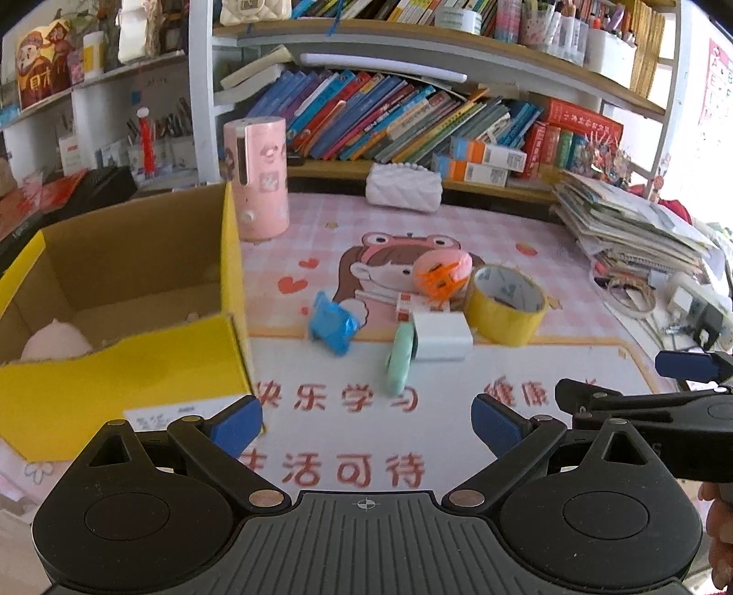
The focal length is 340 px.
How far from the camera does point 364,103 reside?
0.56 meters

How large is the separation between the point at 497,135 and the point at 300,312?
0.54 m

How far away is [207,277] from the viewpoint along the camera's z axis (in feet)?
1.17

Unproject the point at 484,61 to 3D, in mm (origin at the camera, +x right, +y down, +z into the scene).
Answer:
(252, -557, 564)

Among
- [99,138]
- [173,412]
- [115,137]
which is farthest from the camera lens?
[115,137]

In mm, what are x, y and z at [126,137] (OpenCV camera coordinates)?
(-660, -485, 662)

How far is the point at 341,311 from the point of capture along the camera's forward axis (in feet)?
0.99

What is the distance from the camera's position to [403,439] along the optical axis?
0.24 m

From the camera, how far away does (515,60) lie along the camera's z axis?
19.32 inches

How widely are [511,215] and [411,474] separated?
0.57 metres

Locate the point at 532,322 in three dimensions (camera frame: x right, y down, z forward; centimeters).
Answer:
(15.8, 0.6, 30.4)

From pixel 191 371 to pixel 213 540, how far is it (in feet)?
0.47

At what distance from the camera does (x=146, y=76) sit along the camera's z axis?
0.63 meters

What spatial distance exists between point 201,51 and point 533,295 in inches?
25.20

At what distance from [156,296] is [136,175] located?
52.1cm

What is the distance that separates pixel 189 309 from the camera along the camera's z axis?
329 millimetres

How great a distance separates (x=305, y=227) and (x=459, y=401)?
33.7 cm

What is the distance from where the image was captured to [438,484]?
0.21 m

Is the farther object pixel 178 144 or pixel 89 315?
pixel 178 144

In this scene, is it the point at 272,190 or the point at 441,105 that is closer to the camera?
the point at 272,190

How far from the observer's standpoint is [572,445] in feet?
0.26

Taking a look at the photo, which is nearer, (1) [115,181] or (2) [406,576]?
(2) [406,576]

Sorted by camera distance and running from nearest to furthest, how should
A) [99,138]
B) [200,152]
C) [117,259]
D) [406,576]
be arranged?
[406,576], [117,259], [200,152], [99,138]
